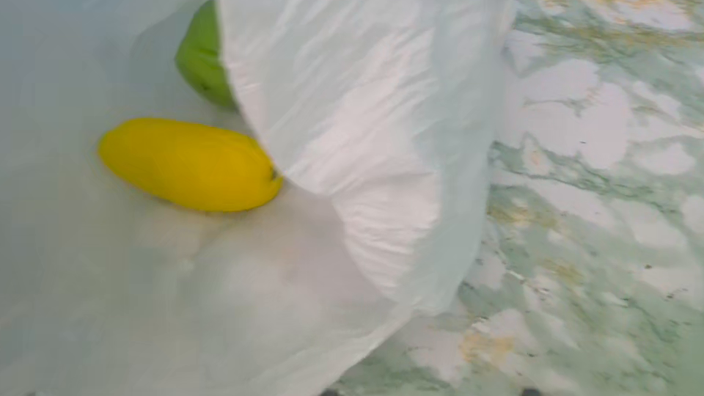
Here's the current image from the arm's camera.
How wide does the yellow fruit at (x=204, y=167) measure, in millimeters? Just the number. 53
Guess the length of the yellow fruit at (x=204, y=167). Report lengths in millimeters. Just the number. 129
